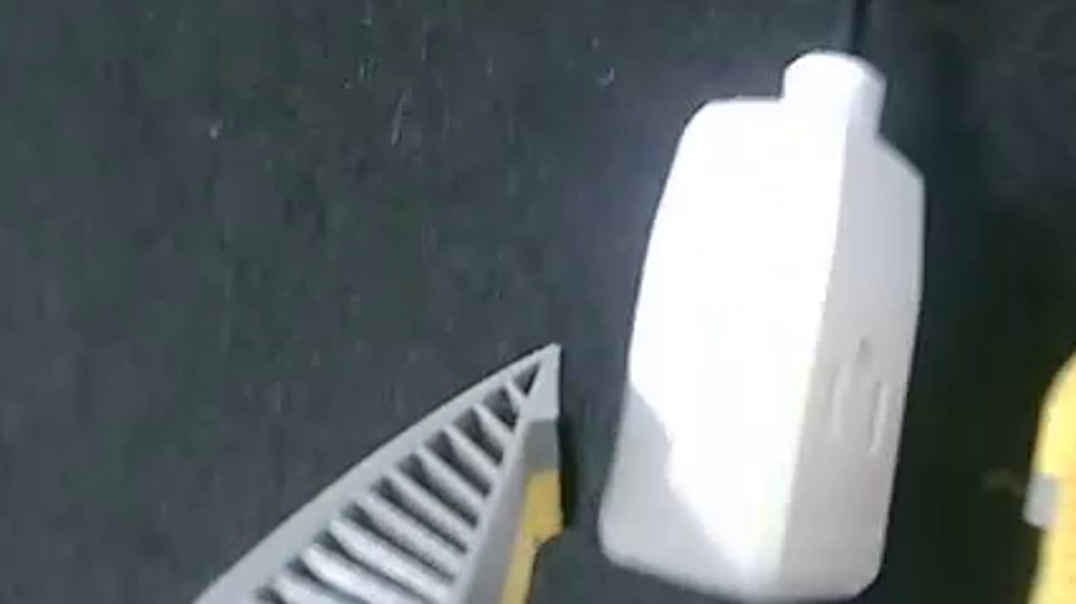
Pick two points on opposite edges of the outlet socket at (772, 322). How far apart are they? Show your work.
Physical size ≈ 5.7 cm
Edge pixels: (731, 598), (813, 53)
Apparent size = √((813 - 731)² + (598 - 53)²) = 551 px
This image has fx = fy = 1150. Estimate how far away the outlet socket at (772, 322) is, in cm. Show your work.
Depth = focal length × physical size / apparent size = 1150 × 5.7 / 551 = 11.9 cm
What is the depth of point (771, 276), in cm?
11.6
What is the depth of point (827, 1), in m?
0.15
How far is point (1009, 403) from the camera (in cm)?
13.1
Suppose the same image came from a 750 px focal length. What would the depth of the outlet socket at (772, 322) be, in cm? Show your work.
Depth = focal length × physical size / apparent size = 750 × 5.7 / 551 = 7.8 cm
